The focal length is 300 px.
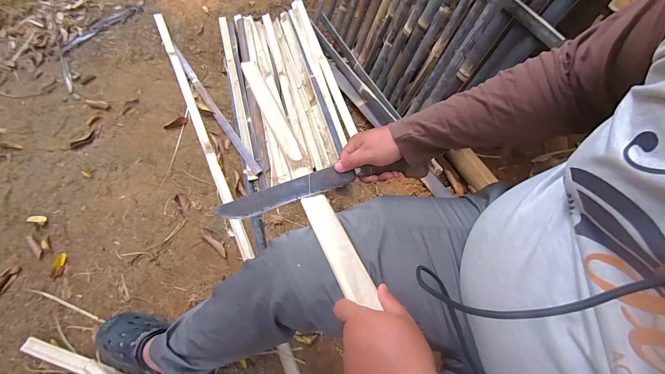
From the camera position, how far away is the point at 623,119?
0.791 feet

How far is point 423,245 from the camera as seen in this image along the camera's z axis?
1.417 ft

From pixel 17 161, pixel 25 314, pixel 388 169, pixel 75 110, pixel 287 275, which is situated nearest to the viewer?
pixel 287 275

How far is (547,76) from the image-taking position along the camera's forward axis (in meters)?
0.383

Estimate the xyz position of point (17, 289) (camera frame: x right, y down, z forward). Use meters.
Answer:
(-0.865, 0.283, 0.836)

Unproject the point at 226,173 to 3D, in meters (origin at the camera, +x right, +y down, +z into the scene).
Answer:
(-0.347, -0.044, 0.998)

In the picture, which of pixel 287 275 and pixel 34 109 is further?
pixel 34 109

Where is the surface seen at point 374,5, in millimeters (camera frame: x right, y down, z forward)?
(149, -648, 1083)

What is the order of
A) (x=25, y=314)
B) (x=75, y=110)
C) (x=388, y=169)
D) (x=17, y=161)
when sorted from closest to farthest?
(x=388, y=169)
(x=25, y=314)
(x=17, y=161)
(x=75, y=110)

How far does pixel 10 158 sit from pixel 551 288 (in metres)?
1.528

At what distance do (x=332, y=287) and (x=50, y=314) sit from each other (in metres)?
0.870

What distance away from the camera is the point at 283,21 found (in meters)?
1.326

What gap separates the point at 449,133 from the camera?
448 millimetres

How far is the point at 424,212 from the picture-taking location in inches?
18.27

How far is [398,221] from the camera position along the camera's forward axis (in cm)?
44.4

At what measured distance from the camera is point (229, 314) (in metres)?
0.520

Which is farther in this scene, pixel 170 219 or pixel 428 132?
pixel 170 219

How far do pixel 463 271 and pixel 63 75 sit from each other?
1590mm

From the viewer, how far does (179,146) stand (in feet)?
3.395

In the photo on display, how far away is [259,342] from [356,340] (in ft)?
0.942

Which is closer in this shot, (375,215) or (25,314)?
(375,215)

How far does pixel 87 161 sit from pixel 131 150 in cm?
13.9

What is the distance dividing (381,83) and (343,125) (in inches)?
7.88
